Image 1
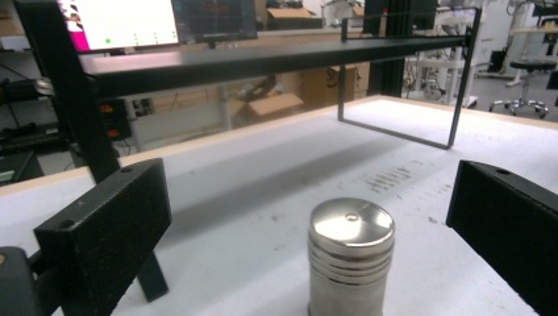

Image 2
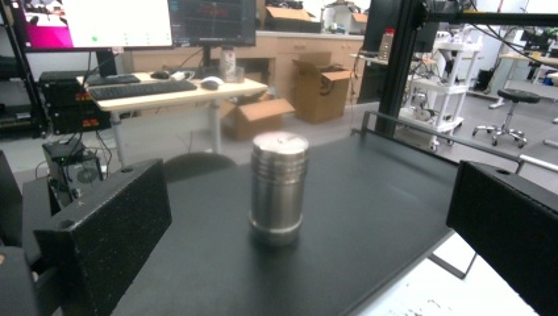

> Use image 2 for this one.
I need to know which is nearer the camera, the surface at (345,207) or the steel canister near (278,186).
The steel canister near (278,186)
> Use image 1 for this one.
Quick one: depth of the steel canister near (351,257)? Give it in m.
0.125 m
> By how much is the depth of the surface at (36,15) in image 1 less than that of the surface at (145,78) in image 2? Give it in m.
1.364 m
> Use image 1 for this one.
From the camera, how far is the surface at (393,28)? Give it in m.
1.366 m
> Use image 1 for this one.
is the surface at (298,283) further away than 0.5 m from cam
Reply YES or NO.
NO
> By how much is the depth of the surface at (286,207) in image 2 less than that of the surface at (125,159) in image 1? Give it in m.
0.219 m
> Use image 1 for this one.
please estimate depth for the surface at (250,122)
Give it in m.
2.387 m
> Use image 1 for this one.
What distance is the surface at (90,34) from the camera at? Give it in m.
1.342 m
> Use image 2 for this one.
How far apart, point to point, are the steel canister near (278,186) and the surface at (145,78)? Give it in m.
1.527 m
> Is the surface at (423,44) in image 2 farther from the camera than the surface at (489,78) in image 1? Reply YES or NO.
NO
